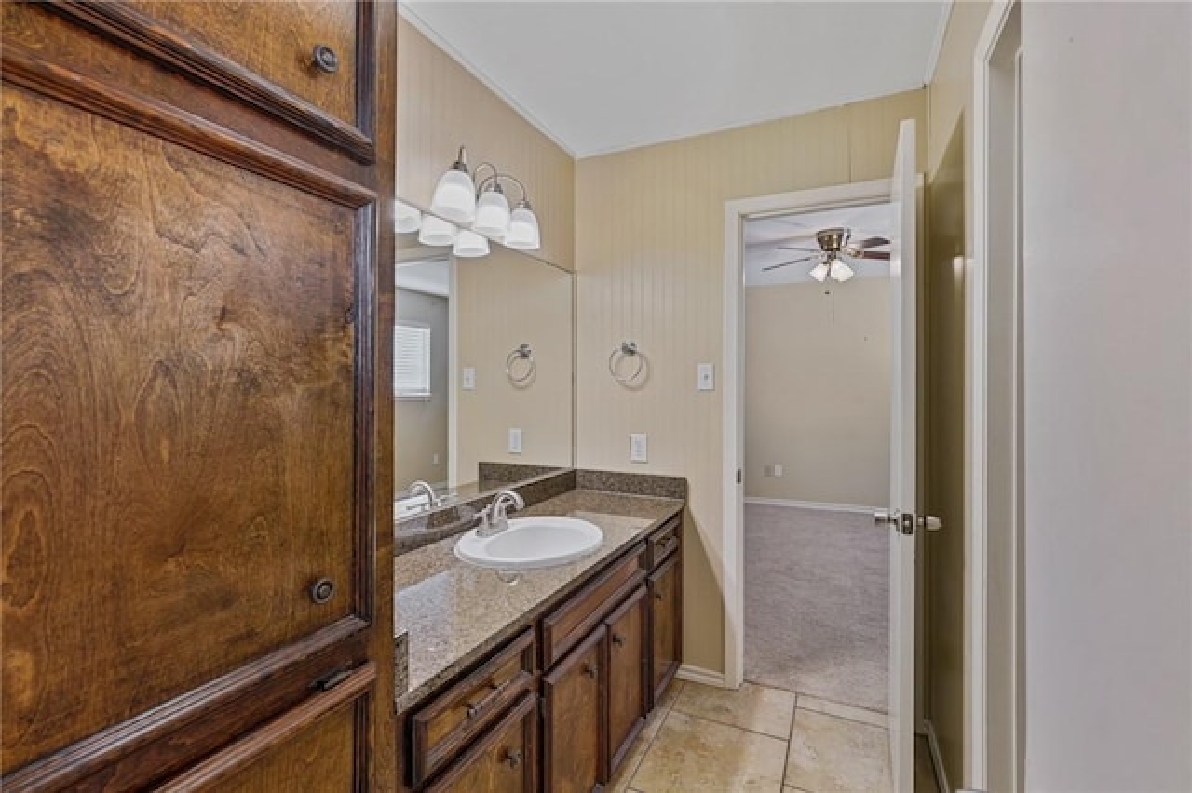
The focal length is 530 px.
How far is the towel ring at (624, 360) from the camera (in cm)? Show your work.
Edges: (628, 340), (628, 388)
Physical size ~ 23.3 cm
Size in the image = 388 - 340 = 48 px
Depth = focal length * physical size / size in the image = 530 * 23.3 / 48 = 257.3 cm
